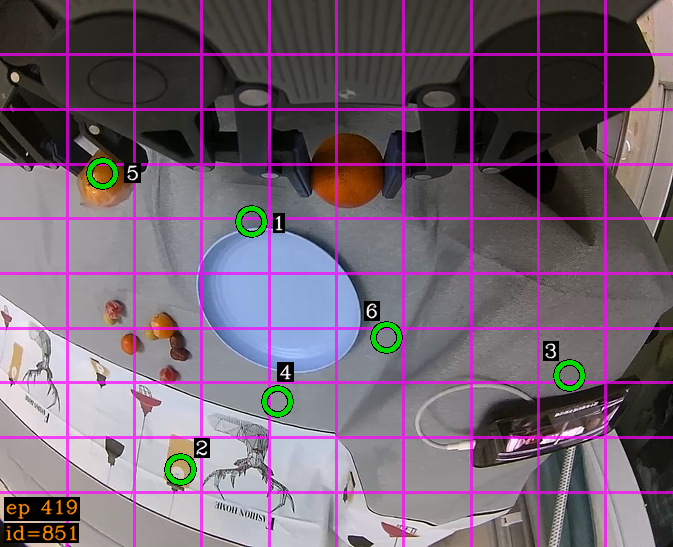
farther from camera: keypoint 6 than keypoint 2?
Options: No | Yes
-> No
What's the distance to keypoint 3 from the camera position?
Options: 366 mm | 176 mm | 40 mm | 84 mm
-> 176 mm
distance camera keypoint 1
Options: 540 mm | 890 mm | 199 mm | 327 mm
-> 327 mm
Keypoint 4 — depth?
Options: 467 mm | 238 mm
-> 467 mm
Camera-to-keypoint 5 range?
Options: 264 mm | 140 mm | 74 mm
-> 140 mm
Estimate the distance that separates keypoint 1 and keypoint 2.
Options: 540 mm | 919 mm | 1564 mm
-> 540 mm
